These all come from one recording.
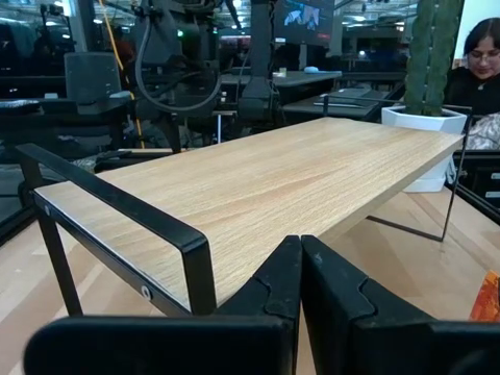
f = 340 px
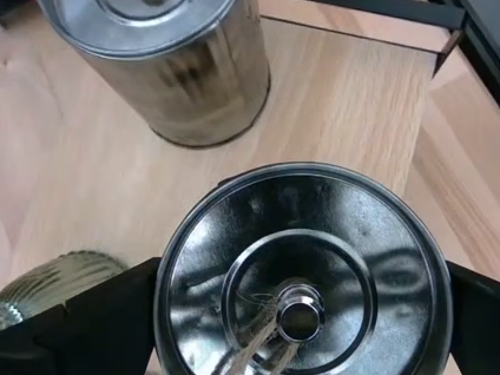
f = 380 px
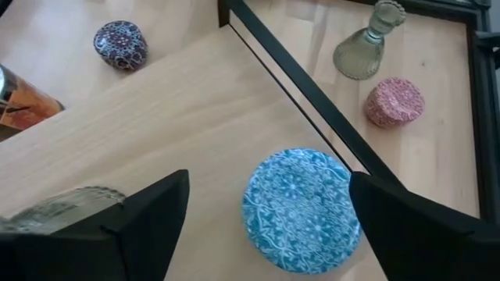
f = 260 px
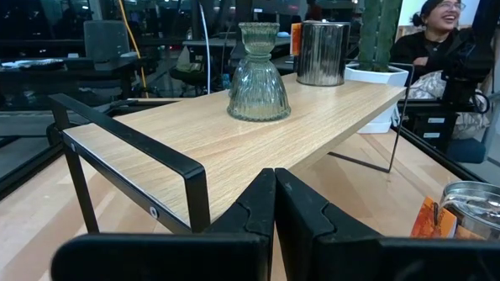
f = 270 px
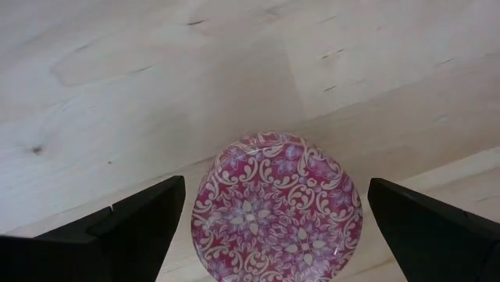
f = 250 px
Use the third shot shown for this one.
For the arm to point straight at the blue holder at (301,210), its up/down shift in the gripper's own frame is 2.2 centimeters down.
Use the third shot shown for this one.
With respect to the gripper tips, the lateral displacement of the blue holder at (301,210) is 1.6 centimeters right.
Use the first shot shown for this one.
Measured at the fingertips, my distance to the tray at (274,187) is 13.3 centimeters.
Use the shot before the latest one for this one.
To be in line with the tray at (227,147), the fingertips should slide 2.5 centimeters left.
